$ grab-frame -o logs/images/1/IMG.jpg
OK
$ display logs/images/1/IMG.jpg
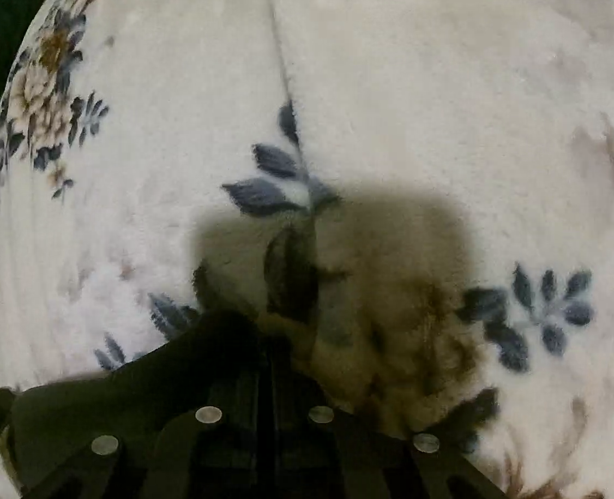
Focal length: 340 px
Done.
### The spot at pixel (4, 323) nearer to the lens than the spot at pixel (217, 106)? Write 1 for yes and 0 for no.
0

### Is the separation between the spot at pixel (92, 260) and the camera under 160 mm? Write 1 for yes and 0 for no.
1

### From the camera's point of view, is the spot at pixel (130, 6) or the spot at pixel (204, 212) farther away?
the spot at pixel (130, 6)

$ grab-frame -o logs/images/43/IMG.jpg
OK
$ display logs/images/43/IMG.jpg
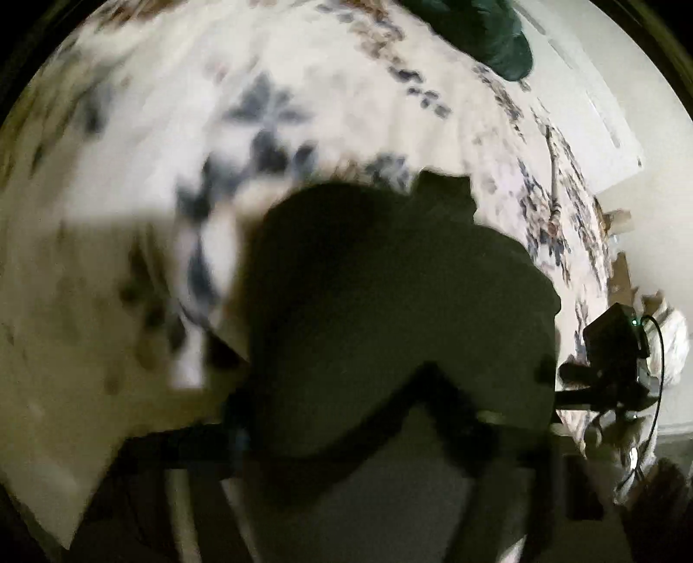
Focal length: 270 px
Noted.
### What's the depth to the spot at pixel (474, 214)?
~185 mm

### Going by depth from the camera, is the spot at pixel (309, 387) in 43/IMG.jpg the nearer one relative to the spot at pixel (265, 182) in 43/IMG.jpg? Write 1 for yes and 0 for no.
1

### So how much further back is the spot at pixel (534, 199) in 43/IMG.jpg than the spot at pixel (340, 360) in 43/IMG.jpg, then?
~188 mm

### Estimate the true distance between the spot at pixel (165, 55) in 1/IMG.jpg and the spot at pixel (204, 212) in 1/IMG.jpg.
~60 mm

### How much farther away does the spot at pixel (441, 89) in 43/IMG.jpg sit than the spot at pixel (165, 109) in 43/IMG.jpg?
~131 mm

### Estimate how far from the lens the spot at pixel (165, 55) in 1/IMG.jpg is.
~91 mm

